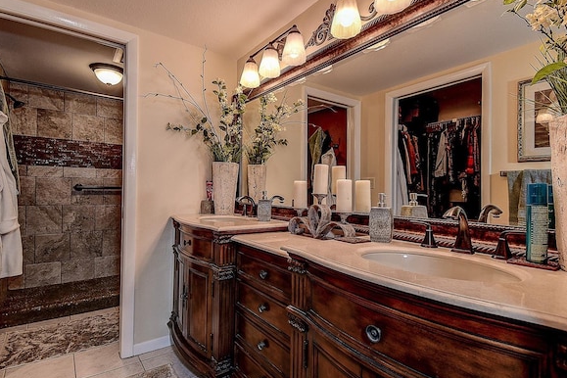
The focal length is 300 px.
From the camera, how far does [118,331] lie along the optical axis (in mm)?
2517

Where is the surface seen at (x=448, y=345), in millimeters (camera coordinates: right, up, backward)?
(363, -346, -678)

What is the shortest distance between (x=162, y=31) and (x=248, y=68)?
71 centimetres

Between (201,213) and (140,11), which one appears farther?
(201,213)

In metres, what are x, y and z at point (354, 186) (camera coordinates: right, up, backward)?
(0.38, 0.01, -1.63)

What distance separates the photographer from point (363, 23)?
1.56 metres

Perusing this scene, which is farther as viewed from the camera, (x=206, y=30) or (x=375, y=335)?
(x=206, y=30)

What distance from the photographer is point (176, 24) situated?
215 cm

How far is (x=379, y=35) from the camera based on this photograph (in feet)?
4.91

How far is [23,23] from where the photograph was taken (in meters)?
1.94

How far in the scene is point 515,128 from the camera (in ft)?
3.53

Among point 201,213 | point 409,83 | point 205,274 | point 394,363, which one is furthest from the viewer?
point 201,213

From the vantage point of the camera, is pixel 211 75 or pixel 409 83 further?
pixel 211 75

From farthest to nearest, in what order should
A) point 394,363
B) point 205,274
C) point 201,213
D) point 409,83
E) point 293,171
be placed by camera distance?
point 201,213 → point 293,171 → point 205,274 → point 409,83 → point 394,363

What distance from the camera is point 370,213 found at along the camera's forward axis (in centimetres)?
138

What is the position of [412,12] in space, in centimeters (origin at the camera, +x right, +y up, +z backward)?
(58, 80, -135)

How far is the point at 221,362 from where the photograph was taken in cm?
165

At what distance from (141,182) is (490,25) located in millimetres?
2224

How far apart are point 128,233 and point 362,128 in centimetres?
179

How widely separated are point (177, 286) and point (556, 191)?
6.95 feet

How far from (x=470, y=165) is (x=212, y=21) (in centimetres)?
189

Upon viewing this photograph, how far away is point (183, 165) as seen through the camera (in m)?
2.43

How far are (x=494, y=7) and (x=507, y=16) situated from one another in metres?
0.07
